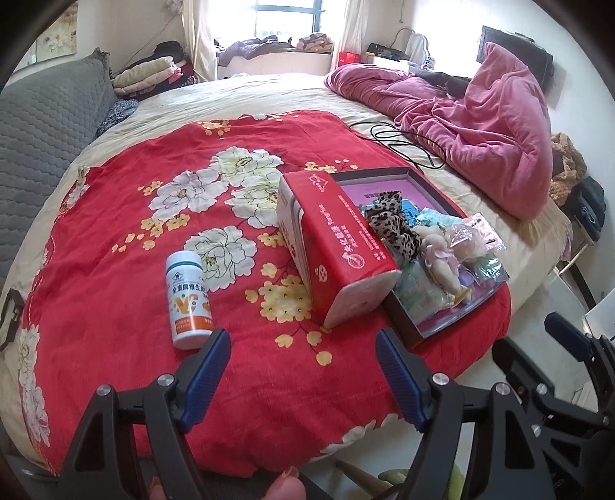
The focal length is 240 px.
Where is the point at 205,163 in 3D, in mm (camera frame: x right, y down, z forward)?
(-223, -235, 456)

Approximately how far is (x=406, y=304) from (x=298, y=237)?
146mm

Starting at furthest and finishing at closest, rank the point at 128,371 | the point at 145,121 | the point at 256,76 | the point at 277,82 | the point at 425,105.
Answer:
the point at 256,76 > the point at 277,82 > the point at 145,121 > the point at 425,105 > the point at 128,371

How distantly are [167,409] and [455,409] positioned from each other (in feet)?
0.323

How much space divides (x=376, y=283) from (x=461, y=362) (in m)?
0.194

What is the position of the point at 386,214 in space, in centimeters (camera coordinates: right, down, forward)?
(9.4, -6.3, 25.6)

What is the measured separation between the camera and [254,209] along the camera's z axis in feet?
1.164

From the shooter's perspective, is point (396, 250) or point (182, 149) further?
point (182, 149)

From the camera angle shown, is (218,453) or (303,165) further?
(303,165)

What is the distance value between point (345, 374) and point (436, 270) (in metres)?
0.142

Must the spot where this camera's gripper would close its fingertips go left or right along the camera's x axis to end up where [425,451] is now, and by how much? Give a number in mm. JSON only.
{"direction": "right", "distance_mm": 35}

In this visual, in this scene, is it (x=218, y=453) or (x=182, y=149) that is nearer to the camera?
(x=218, y=453)

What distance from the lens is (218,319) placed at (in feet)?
0.844

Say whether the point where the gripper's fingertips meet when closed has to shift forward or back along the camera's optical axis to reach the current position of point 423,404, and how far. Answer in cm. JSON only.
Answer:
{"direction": "back", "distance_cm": 6.5}

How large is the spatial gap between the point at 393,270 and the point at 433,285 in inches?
2.47

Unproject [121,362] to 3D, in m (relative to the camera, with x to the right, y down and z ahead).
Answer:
(-0.221, 0.113, 0.203)

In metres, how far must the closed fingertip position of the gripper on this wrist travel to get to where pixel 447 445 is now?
0.097

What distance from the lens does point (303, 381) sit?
21.3 centimetres

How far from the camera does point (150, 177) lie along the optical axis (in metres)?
0.428

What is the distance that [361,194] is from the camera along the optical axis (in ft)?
1.327

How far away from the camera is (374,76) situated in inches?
30.64

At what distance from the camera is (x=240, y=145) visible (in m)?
0.504

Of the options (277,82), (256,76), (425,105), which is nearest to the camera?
(425,105)

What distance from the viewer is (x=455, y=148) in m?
0.491

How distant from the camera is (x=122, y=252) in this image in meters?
0.298

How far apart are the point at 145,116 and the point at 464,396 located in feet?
4.333

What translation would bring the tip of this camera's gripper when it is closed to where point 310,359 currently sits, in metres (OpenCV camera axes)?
(0.006, 0.058, 0.099)
